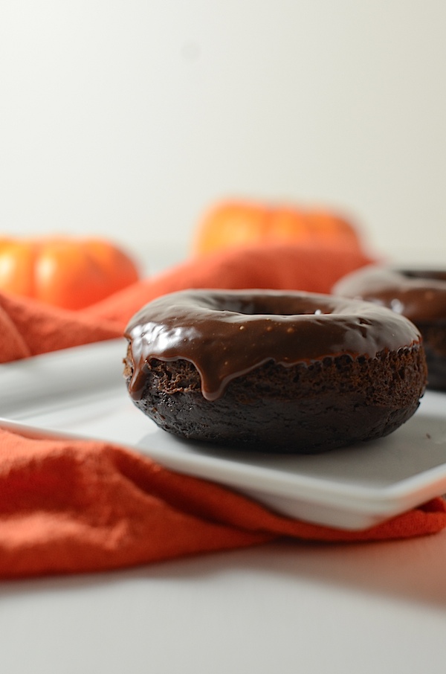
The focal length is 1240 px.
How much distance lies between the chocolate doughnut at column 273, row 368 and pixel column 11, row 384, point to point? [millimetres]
104
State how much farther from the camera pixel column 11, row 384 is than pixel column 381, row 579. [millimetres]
94
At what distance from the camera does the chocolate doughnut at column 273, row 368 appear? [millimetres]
320
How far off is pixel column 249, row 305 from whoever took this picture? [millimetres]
367
